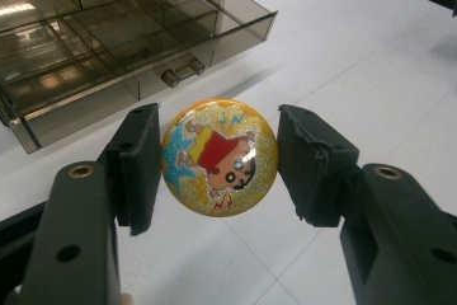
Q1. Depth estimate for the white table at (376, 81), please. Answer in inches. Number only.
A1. 12.0

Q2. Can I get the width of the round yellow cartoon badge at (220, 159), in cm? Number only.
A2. 4.1

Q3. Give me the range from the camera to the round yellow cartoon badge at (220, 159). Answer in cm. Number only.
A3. 9.4

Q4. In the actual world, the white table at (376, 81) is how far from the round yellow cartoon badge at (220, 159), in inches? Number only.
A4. 11.7

